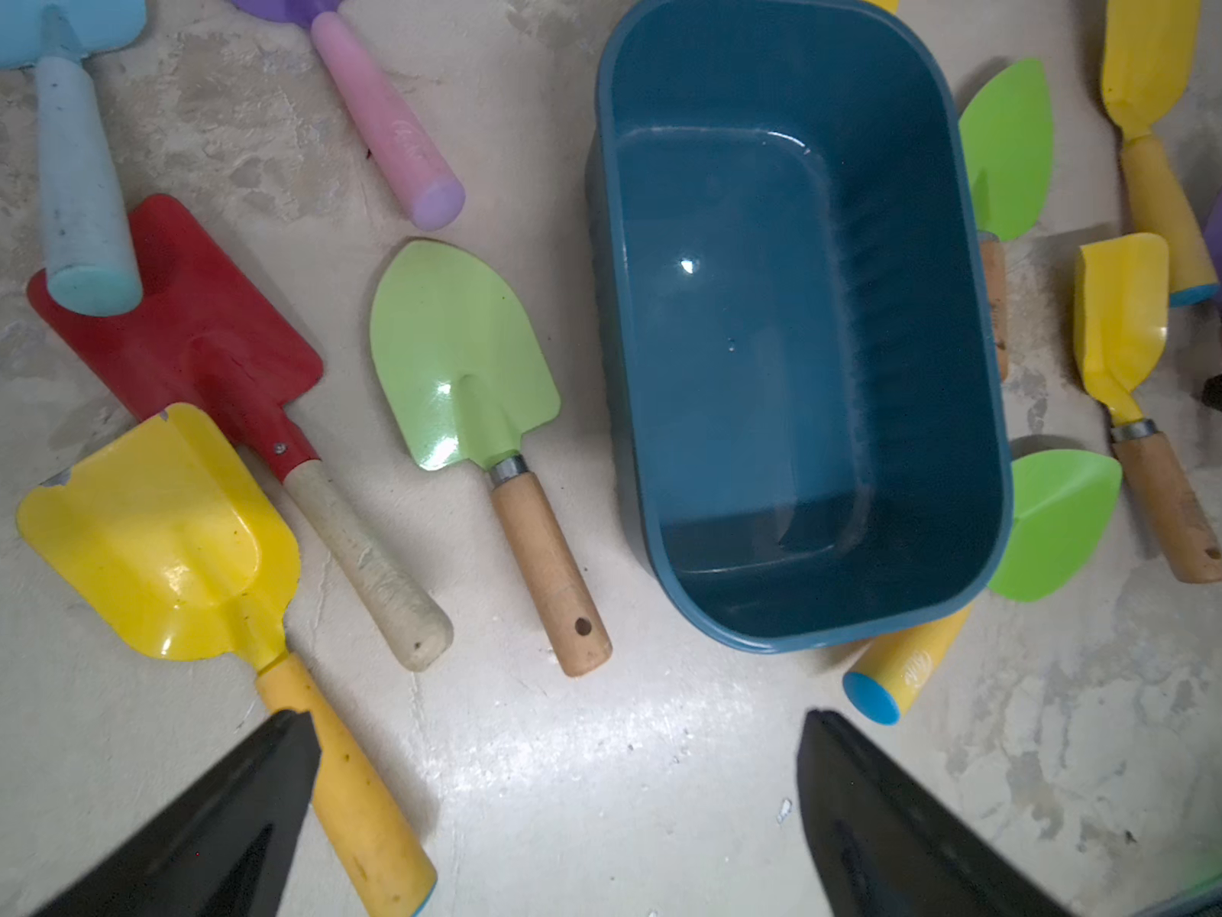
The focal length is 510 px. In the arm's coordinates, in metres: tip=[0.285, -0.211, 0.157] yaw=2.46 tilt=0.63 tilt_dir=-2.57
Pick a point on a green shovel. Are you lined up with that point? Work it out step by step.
Green shovel: pixel (454, 345)
Where the gripper would land if it went straight down: (491, 604)
Gap right in the image ≈ -0.019 m
Gap up in the image ≈ 0.109 m
Image right, in the arm's axes = (cos(yaw), sin(yaw)) = (cos(2.46), sin(2.46)) = (-0.777, 0.630)
Image up, in the arm's axes = (-sin(yaw), cos(yaw)) = (-0.630, -0.777)
Move = gap right × image right + gap up × image up = -0.019 × (-0.777, 0.630) + 0.109 × (-0.630, -0.777) = (-0.054, -0.097) m
New position = tip + move = (0.285, -0.211) + (-0.054, -0.097) = (0.231, -0.308) m
Distance to move = √((-0.054)² + (-0.097)²) = 0.111 m
Lined up (within 0.02 m)? 0.111 ≥ 0.02, so no
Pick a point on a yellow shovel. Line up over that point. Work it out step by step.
Yellow shovel: pixel (159, 529)
Where the gripper would land if it went straight down: (491, 604)
Gap right in the image ≈ -0.125 m
Gap up in the image ≈ 0.032 m
Image right, in the arm's axes = (cos(yaw), sin(yaw)) = (cos(2.46), sin(2.46)) = (-0.777, 0.630)
Image up, in the arm's axes = (-sin(yaw), cos(yaw)) = (-0.630, -0.777)
Move = gap right × image right + gap up × image up = -0.125 × (-0.777, 0.630) + 0.032 × (-0.630, -0.777) = (0.077, -0.104) m
New position = tip + move = (0.285, -0.211) + (0.077, -0.104) = (0.362, -0.315) m
Distance to move = √(0.077² + (-0.104)²) = 0.129 m
Lined up before the move (within 0.02 m)? 0.129 ≥ 0.02, so no
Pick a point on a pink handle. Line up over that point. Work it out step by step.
Pink handle: pixel (413, 166)
Where the gripper would land if it went straight down: (491, 604)
Gap right in the image ≈ -0.037 m
Gap up in the image ≈ 0.166 m
Image right, in the arm's axes = (cos(yaw), sin(yaw)) = (cos(2.46), sin(2.46)) = (-0.777, 0.630)
Image up, in the arm's axes = (-sin(yaw), cos(yaw)) = (-0.630, -0.777)
Move = gap right × image right + gap up × image up = -0.037 × (-0.777, 0.630) + 0.166 × (-0.630, -0.777) = (-0.076, -0.152) m
New position = tip + move = (0.285, -0.211) + (-0.076, -0.152) = (0.209, -0.363) m
Distance to move = √((-0.076)² + (-0.152)²) = 0.170 m
Lined up before the move (within 0.02 m)? 0.170 ≥ 0.02, so no
